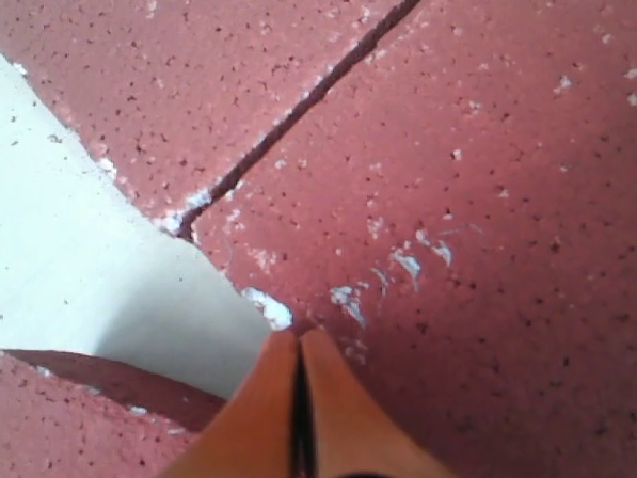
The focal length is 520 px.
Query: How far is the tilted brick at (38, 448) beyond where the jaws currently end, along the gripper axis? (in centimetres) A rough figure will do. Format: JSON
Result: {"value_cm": 1}
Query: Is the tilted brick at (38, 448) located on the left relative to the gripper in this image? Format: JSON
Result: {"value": true}
